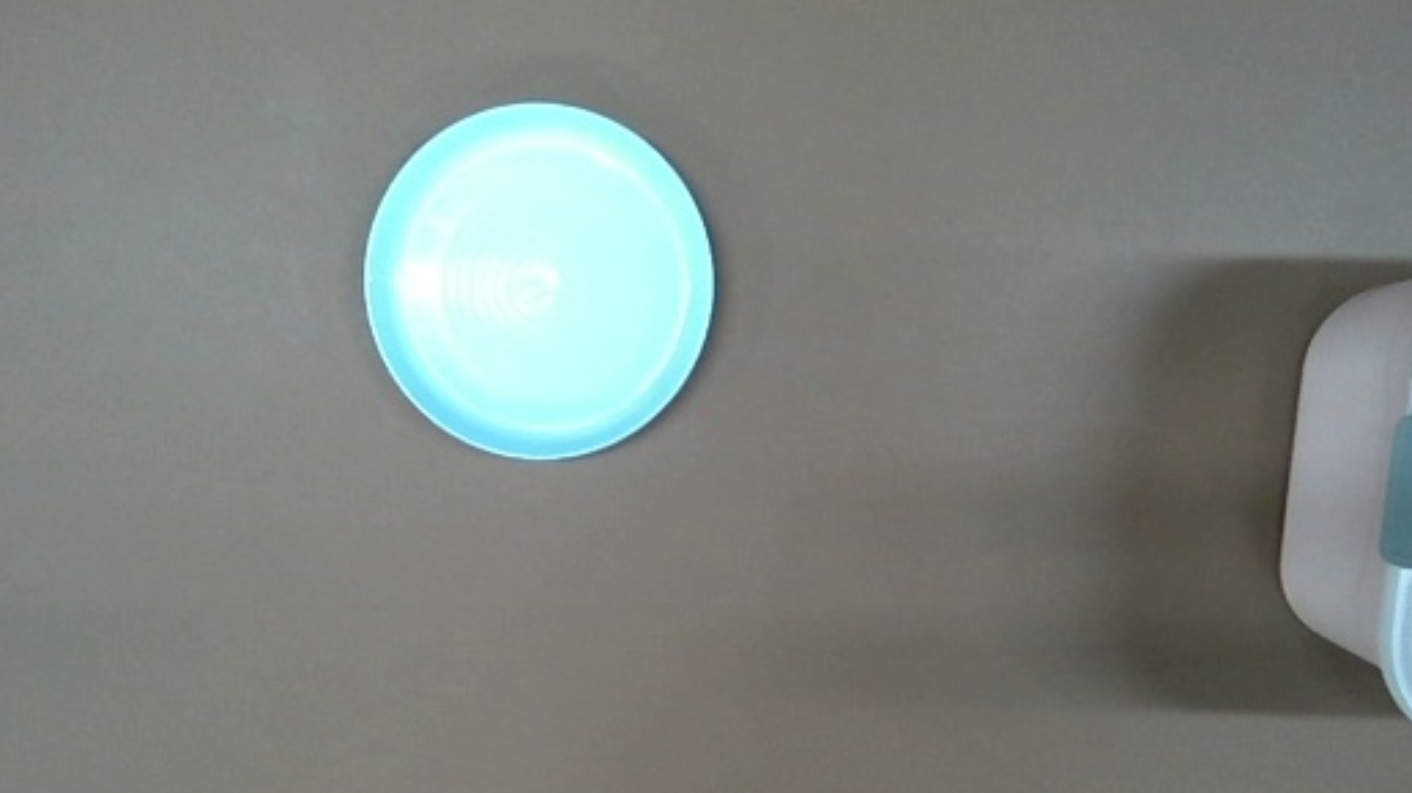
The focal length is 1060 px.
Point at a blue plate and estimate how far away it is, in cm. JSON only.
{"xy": [543, 280], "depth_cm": 57.4}
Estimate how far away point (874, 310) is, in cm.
58.2
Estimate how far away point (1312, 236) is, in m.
0.58
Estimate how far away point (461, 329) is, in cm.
57.7
